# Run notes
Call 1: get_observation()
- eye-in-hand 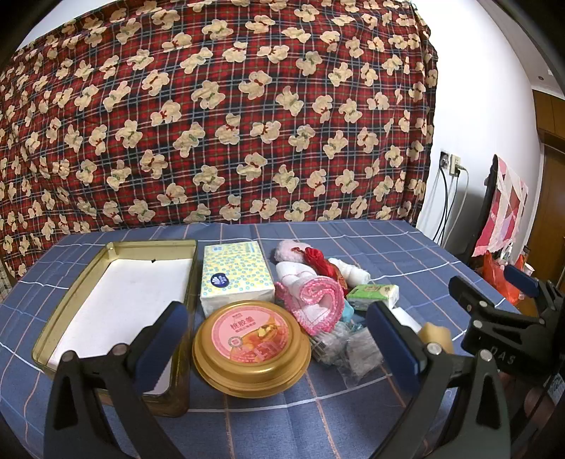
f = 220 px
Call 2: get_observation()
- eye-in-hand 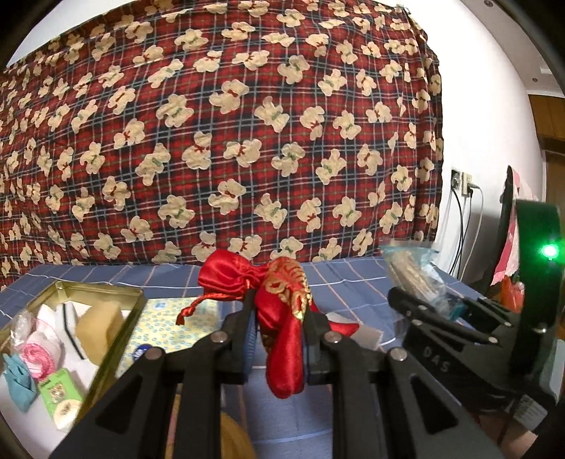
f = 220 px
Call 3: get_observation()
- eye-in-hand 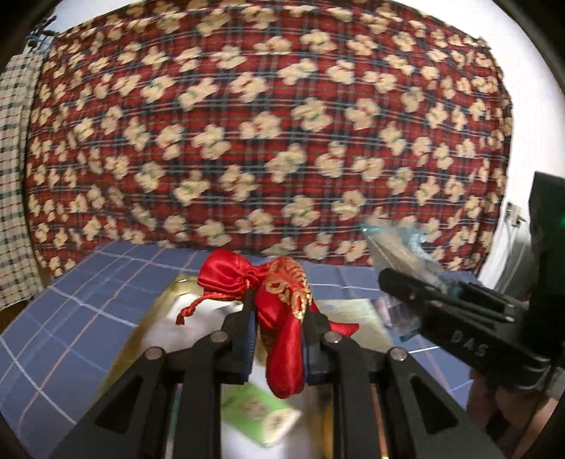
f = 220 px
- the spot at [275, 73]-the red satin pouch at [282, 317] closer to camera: red satin pouch at [282, 317]
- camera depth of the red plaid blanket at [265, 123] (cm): 38
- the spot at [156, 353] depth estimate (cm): 6
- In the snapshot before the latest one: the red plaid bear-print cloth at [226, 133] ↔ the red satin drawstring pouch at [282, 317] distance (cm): 39
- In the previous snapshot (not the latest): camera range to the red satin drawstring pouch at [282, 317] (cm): 9
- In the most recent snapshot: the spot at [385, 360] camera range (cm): 7
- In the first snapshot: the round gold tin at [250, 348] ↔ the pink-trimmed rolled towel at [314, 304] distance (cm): 8
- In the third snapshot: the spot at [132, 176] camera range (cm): 41
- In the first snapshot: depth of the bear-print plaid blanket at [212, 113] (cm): 41
